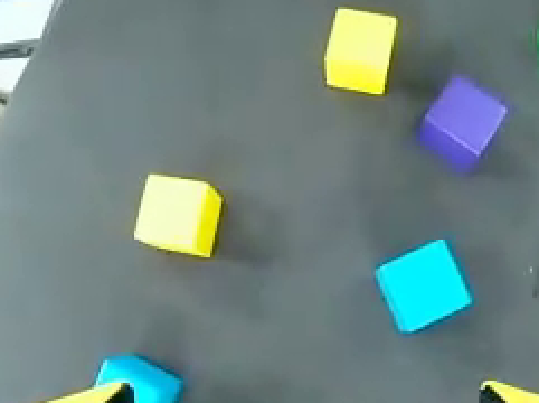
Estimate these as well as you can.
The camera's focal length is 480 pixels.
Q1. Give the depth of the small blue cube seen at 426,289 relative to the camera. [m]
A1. 0.189 m

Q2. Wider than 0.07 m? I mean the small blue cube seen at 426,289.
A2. No

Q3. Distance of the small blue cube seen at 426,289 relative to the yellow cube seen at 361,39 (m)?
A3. 0.119 m

